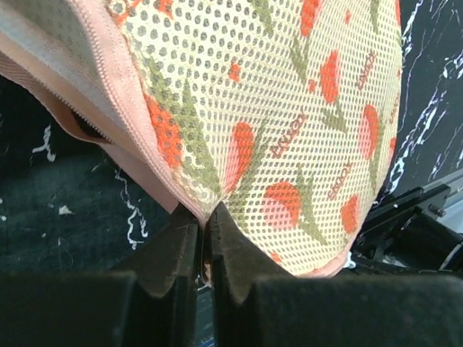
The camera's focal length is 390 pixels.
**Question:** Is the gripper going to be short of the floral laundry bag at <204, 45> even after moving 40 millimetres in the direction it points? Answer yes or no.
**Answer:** No.

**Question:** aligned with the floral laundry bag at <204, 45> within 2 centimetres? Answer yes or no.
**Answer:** No.

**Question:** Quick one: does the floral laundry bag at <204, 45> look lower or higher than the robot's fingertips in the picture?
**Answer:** Higher.

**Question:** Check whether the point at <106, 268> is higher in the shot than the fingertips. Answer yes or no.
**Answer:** No.

